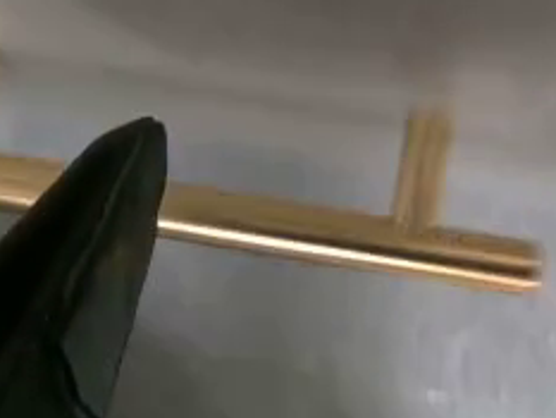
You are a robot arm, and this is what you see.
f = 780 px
(1) What's the distance between the spot at pixel (554,225) and the spot at pixel (168,359)? (Unit: cm)
Solution: 27.8 centimetres
(2) I'm checking: the spot at pixel (299,345) further than 20 centimetres from the camera?
Solution: Yes
(3) Tell me the distance from the viewpoint to the spot at pixel (554,225). (Unit: cm)
Solution: 52.2 centimetres
(4) Please determine how far apart the spot at pixel (402,321) and the spot at pixel (242,376) are. (Unit: cm)
Solution: 11.4 centimetres
(5) What's the depth of the spot at pixel (168,359) in this frame? (Unit: cm)
Solution: 55.0 centimetres
